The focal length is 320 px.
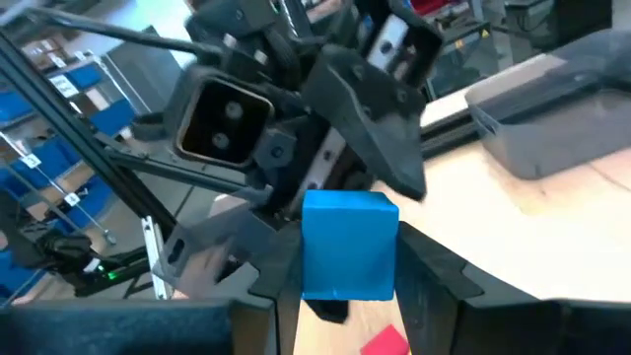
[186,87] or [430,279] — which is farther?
[186,87]

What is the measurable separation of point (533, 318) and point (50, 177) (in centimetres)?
395.5

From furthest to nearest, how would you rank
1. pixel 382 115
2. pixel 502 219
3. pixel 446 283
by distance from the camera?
pixel 502 219, pixel 382 115, pixel 446 283

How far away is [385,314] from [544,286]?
0.474 ft

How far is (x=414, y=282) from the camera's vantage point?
8.2cm

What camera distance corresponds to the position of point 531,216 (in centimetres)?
33.6

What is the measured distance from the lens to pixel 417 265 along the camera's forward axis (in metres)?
0.079

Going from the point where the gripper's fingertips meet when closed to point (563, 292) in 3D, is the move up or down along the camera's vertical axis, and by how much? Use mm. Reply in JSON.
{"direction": "down", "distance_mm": 76}

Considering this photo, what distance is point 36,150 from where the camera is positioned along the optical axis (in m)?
3.021

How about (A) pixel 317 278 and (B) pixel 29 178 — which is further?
(B) pixel 29 178

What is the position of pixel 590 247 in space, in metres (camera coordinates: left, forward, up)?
(-0.247, 0.285, -0.060)

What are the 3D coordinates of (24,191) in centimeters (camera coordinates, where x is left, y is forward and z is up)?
(264.8, 286.3, -10.7)

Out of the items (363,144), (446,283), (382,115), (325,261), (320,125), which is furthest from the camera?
(320,125)

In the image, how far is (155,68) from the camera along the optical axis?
12.558 ft

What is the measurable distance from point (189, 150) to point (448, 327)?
12.9 cm

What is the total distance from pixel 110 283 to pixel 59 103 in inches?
15.28

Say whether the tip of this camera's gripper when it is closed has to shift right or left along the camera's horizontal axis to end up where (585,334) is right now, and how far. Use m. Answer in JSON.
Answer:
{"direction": "right", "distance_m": 0.020}

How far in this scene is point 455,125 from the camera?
1.680ft

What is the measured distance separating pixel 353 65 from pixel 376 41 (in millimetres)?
29

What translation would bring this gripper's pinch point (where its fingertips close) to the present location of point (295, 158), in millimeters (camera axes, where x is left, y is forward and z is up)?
(22, 65, 30)

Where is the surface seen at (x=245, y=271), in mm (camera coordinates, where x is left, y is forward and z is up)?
(15, 69, -20)

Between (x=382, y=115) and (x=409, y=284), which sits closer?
(x=409, y=284)

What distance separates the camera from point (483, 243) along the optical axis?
1.110 ft

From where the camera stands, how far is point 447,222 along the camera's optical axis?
1.259ft

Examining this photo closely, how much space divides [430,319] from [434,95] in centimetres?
228.7

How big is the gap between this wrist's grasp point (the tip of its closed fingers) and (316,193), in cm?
1.7

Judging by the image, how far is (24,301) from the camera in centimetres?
269.9
